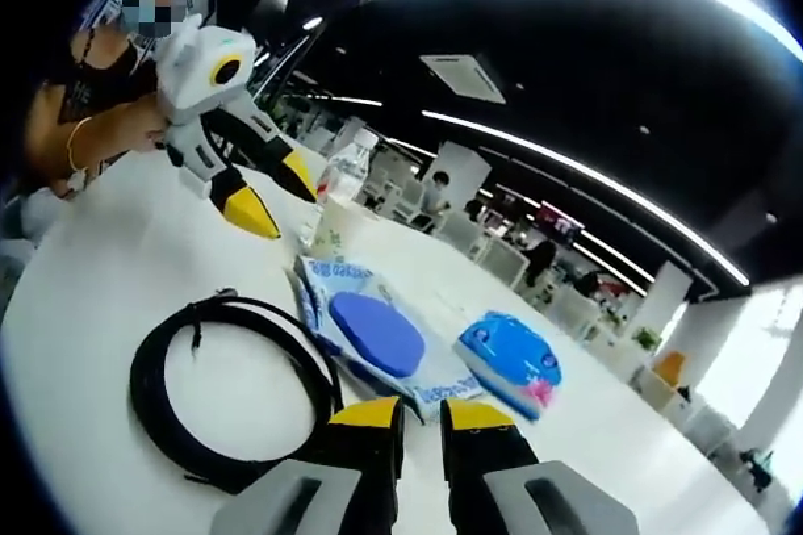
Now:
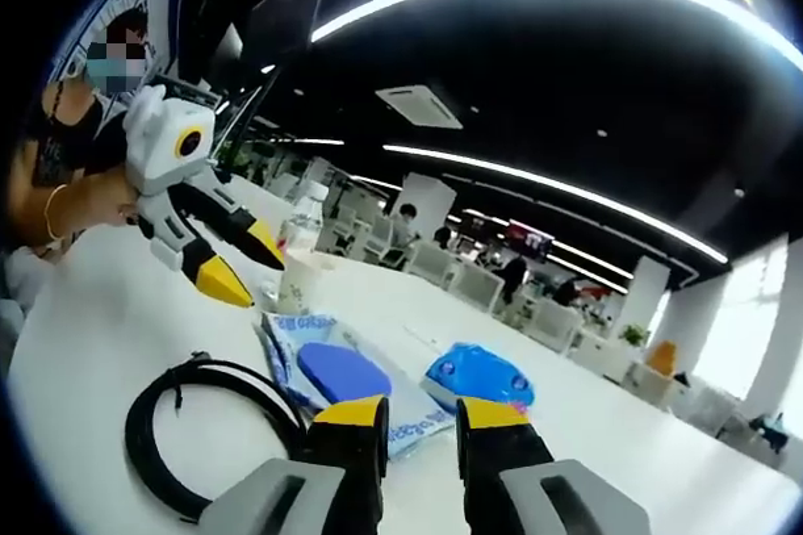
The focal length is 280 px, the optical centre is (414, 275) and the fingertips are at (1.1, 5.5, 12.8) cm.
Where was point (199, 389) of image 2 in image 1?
[221, 327]
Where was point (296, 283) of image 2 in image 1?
[335, 228]
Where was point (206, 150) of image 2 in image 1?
[245, 79]
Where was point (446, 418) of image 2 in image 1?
[477, 385]
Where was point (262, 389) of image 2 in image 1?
[290, 332]
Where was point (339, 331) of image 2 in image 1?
[374, 284]
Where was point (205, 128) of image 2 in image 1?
[245, 57]
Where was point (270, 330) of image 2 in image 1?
[303, 273]
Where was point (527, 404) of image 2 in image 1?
[553, 384]
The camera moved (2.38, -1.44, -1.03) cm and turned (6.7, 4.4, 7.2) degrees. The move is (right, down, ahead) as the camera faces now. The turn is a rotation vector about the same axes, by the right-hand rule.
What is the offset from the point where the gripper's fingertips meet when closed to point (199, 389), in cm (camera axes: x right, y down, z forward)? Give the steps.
In image 1: (221, 327)
Lens distortion: too large to triangulate
Estimated depth ≈ 15.1 cm
Right of the camera ≈ -16.4 cm
Down from the camera ≈ 8.7 cm
From the fingertips = (right, down, depth) - fingertips = (-16.4, 8.7, 15.1) - (1.1, 5.5, 12.8) = (-17.5, 3.2, 2.3) cm
Between the fingers? no
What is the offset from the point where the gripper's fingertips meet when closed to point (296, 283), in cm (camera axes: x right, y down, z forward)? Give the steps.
In image 1: (335, 228)
Lens distortion: too large to triangulate
Estimated depth ≈ 32.1 cm
Right of the camera ≈ -14.5 cm
Down from the camera ≈ 1.0 cm
From the fingertips = (right, down, depth) - fingertips = (-14.5, 1.0, 32.1) - (1.1, 5.5, 12.8) = (-15.6, -4.5, 19.3) cm
Between the fingers? no
